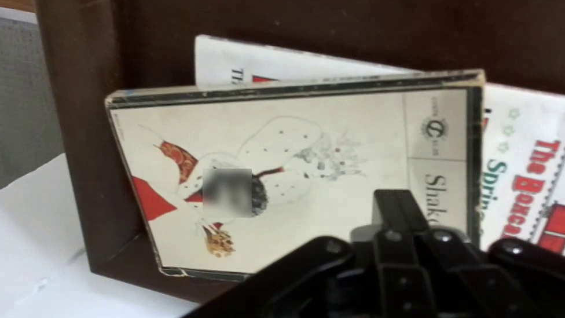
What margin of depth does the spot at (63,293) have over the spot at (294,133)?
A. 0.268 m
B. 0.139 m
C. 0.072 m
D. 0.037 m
B

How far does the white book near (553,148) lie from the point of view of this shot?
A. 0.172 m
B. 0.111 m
A

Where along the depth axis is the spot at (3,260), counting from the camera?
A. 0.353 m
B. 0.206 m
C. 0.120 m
A

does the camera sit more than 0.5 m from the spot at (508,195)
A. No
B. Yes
A

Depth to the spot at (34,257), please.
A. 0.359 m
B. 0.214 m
A

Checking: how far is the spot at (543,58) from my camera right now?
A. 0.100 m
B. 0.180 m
B

